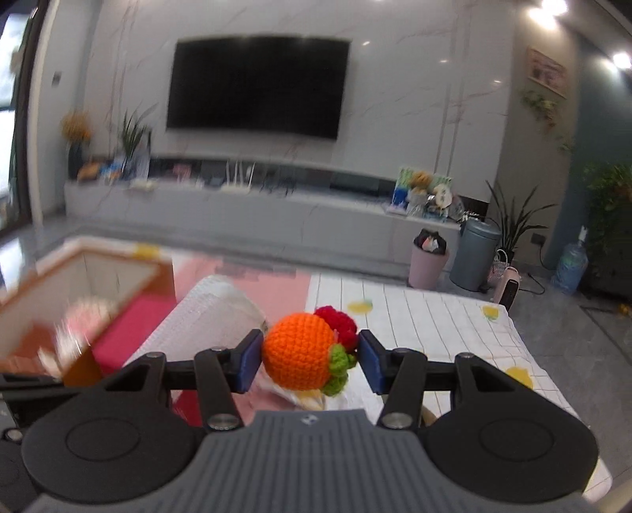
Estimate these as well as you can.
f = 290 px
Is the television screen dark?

Yes, it's dark.

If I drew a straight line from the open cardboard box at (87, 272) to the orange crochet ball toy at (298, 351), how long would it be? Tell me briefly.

Around 53 centimeters, point to point.

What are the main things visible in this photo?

A gripper with a crocheted toy, a table with a patterned cover, an open box, a wall-mounted TV, a long ledge, bins and potted plants are in view.

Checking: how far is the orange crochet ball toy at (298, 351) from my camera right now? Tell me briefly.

Roughly 11 centimeters from the viewpoint.

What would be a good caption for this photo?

A robotic gripper holds a colorful crocheted toy above a table in a modern living room.

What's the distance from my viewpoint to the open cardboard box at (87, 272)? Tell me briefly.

Around 44 centimeters.

